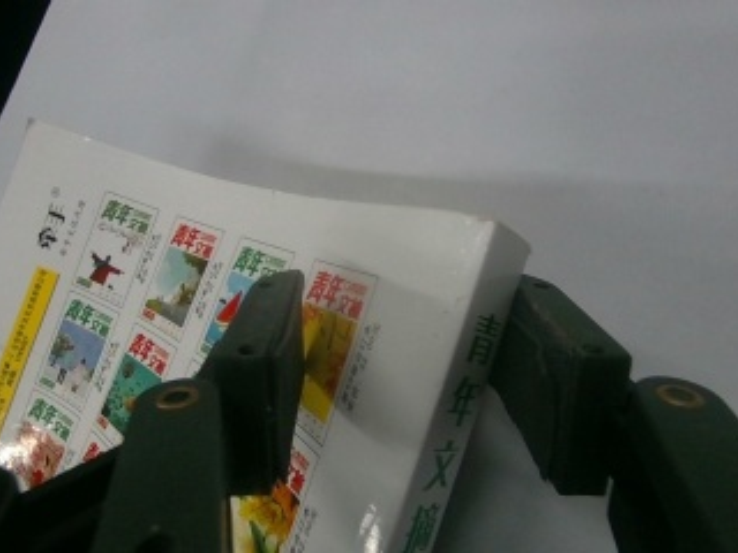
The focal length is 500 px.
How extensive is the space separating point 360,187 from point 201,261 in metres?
0.060

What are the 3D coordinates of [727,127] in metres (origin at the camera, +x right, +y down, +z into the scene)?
(0.083, -0.034, 0.117)

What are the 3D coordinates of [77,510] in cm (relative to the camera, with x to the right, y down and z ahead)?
(-3.6, 2.9, 6.1)

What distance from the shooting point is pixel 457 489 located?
0.419 feet

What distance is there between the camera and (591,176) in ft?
0.430

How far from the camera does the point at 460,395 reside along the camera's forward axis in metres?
0.089

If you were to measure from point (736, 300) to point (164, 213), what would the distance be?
0.510 feet

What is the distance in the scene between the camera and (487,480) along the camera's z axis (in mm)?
124

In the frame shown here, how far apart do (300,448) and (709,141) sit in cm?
11.5

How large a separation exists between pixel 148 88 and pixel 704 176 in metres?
0.273

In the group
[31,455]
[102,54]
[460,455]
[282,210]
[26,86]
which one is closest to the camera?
[460,455]

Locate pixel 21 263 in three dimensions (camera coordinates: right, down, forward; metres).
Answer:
(-0.138, -0.005, 0.194)

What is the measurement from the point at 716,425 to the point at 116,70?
0.352 m

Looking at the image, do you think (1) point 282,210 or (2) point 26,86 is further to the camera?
(2) point 26,86

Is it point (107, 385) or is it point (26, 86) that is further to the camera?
point (26, 86)

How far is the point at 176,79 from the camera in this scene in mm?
265

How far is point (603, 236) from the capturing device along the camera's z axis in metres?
0.126

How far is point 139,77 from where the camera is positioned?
0.289 metres

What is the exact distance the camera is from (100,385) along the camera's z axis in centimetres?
16.0

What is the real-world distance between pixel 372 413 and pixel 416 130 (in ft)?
0.350

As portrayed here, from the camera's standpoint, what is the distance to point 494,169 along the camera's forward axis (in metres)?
0.147

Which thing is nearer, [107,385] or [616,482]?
[616,482]

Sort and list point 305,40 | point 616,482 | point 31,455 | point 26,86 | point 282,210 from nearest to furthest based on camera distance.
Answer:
point 616,482 → point 282,210 → point 31,455 → point 305,40 → point 26,86
